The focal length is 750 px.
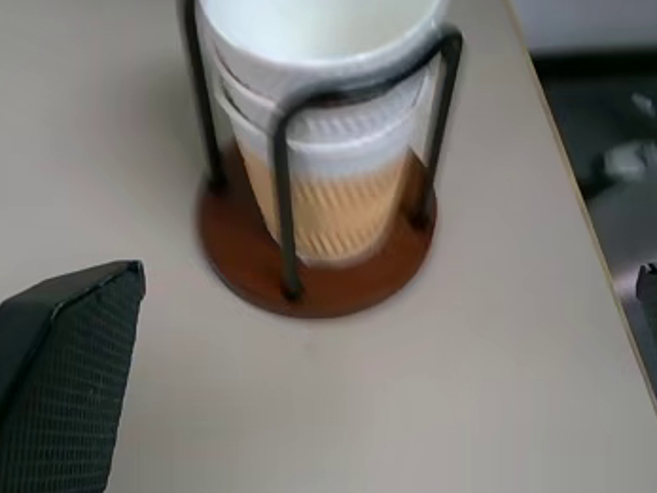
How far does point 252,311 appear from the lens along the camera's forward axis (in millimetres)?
308

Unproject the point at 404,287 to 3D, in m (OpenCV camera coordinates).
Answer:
(0.031, 0.017, 0.310)

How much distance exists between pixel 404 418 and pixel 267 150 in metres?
0.119

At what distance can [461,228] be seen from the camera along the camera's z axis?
331mm

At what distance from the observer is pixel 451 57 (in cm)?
23.9

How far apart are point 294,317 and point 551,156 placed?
0.145 meters

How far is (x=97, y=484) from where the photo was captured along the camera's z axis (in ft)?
0.283

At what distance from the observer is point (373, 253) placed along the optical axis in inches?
12.26

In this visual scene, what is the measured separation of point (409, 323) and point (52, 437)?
243 millimetres

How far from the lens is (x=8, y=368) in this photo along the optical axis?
0.068 meters

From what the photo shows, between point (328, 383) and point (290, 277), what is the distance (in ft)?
0.146

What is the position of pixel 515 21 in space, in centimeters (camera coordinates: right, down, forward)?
(9.9, -11.9, 39.2)

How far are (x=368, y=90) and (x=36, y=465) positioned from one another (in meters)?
0.165

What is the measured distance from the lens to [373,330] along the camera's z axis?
306 mm

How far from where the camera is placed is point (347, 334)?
30.4cm

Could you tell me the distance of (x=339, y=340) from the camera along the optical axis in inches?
11.94

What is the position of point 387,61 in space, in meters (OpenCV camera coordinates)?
(0.017, -0.054, 0.217)

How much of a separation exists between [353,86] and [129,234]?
0.150 metres
